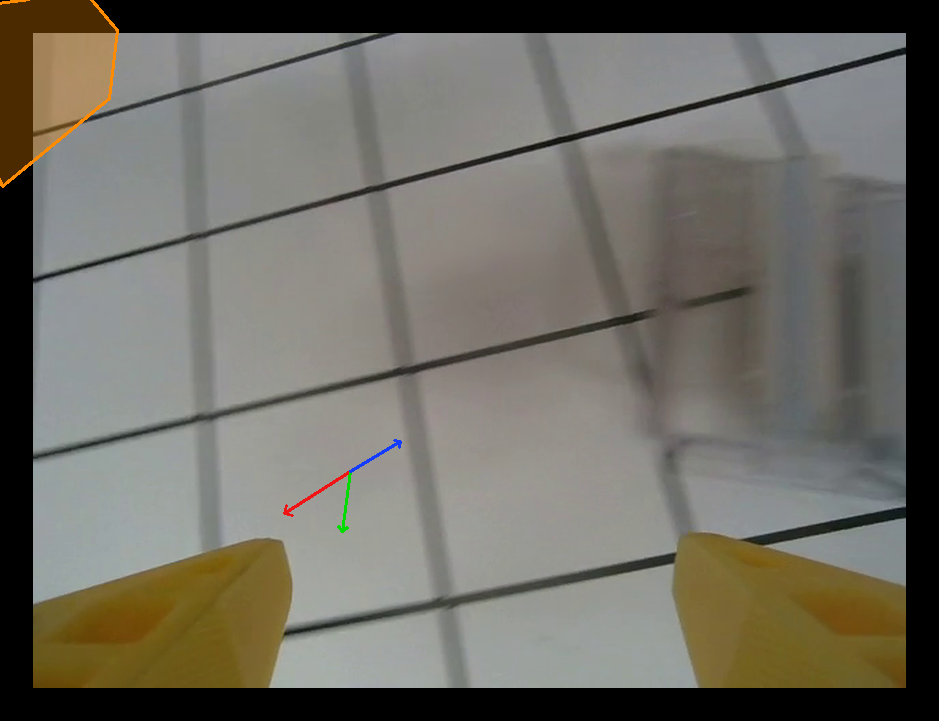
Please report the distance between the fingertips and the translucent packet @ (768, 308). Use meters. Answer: 0.197
